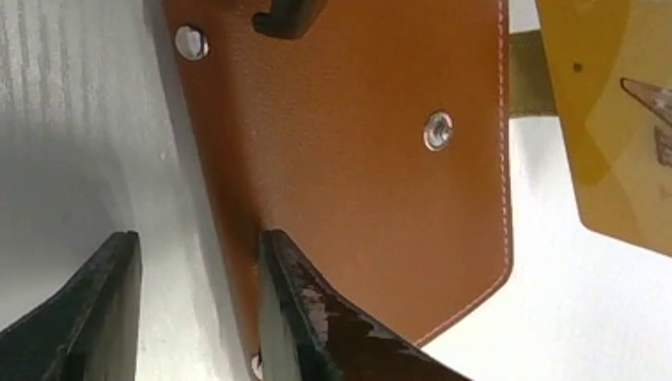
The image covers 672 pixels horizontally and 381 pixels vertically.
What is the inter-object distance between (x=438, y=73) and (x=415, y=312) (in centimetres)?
5.7

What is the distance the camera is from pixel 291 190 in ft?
0.51

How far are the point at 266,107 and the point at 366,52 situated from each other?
25 mm

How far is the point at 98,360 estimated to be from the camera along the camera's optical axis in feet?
0.29

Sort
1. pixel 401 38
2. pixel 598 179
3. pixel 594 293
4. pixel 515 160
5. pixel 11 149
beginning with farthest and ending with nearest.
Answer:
1. pixel 594 293
2. pixel 515 160
3. pixel 598 179
4. pixel 401 38
5. pixel 11 149

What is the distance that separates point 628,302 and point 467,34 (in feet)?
0.48

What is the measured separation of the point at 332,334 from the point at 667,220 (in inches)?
4.58

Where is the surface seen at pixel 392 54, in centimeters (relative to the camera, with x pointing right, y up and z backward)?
(1.1, 2.8, -16.1)

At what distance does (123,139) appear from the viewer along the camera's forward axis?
0.14 meters

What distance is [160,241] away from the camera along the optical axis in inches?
5.95

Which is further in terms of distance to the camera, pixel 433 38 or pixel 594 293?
pixel 594 293

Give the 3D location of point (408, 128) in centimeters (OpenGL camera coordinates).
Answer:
(1.5, 1.4, -16.9)

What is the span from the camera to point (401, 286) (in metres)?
0.18

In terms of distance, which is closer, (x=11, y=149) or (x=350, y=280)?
(x=11, y=149)

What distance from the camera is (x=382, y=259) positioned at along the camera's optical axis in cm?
17.5

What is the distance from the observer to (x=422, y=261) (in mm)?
184

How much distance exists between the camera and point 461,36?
0.17 m

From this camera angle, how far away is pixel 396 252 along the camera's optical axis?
17.7 cm

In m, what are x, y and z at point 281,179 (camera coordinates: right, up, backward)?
(-0.011, 0.002, -0.151)

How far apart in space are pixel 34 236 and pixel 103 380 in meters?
0.05

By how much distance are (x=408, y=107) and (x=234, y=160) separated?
1.68 inches

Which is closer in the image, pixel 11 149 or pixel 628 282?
pixel 11 149

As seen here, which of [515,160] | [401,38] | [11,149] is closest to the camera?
[11,149]
